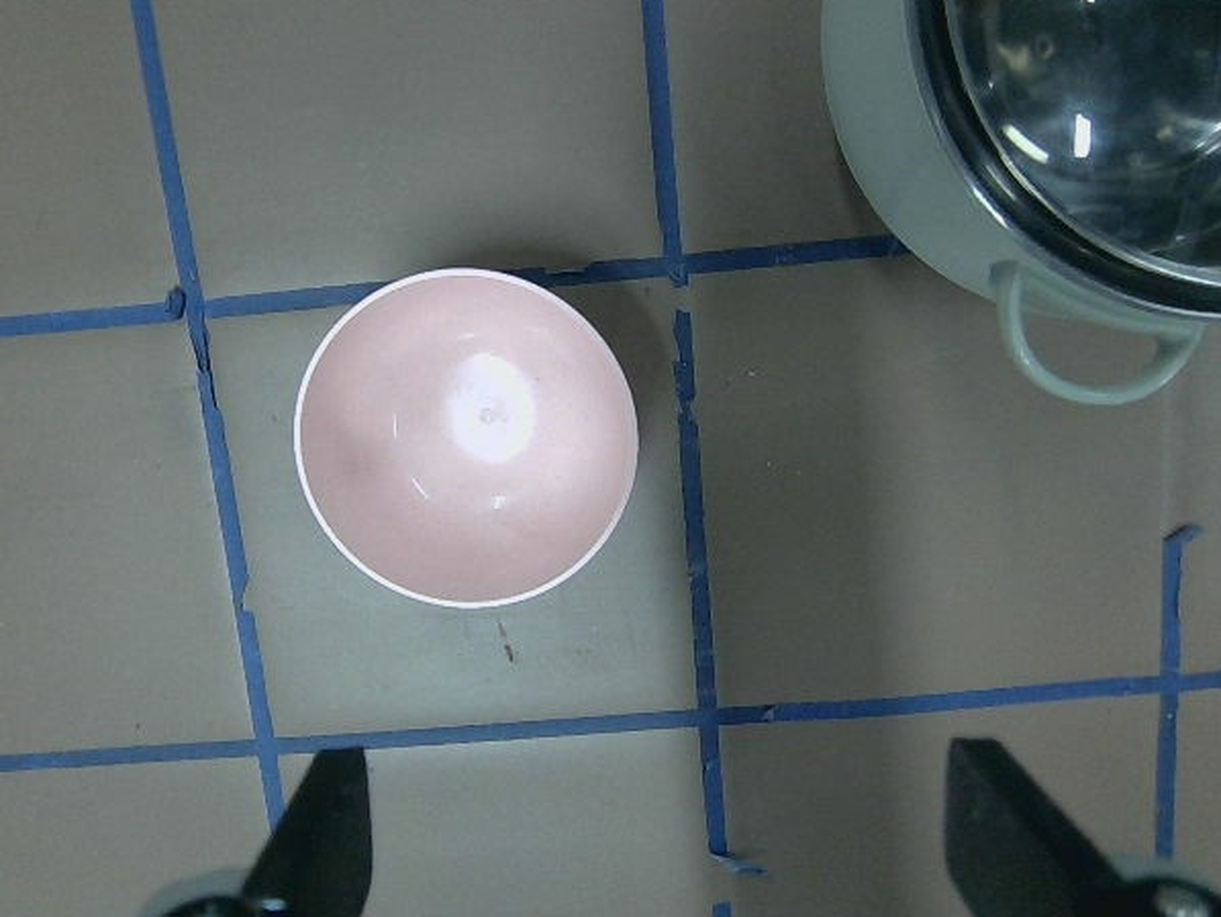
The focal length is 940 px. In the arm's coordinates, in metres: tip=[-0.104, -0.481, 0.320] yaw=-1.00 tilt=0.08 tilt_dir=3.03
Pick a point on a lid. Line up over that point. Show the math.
Lid: at (1087, 39)
Going straight down, the gripper lands at: (635, 465)
Gap right in the picture ≈ 0.190 m
Gap up in the picture ≈ 0.176 m
Picture right, in the arm's axes = (cos(yaw), sin(yaw)) = (cos(-1.00), sin(-1.00)) = (0.540, -0.841)
Picture up, in the arm's axes = (-sin(yaw), cos(yaw)) = (0.841, 0.540)
Move = gap right · picture right + gap up · picture up = 0.190 · (0.540, -0.841) + 0.176 · (0.841, 0.540) = (0.251, -0.065) m
New position = tip + move = (-0.104, -0.481) + (0.251, -0.065) = (0.147, -0.546) m
Distance to move = √(0.251² + (-0.065)²) = 0.259 m
Lined up to begin with (within 0.02 m)? 0.259 ≥ 0.02, so no
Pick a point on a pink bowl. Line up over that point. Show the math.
Pink bowl: at (470, 442)
Going straight down, the gripper lands at: (635, 465)
Gap right in the picture ≈ -0.081 m
Gap up in the picture ≈ 0.000 m
Picture right, in the arm's axes = (cos(yaw), sin(yaw)) = (cos(-1.00), sin(-1.00)) = (0.540, -0.841)
Picture up, in the arm's axes = (-sin(yaw), cos(yaw)) = (0.841, 0.540)
Move = gap right · picture right + gap up · picture up = -0.081 · (0.540, -0.841) + 0.000 · (0.841, 0.540) = (-0.044, 0.068) m
New position = tip + move = (-0.104, -0.481) + (-0.044, 0.068) = (-0.148, -0.413) m
Distance to move = √((-0.044)² + 0.068²) = 0.081 m
Lined up to begin with (within 0.02 m)? 0.081 ≥ 0.02, so no
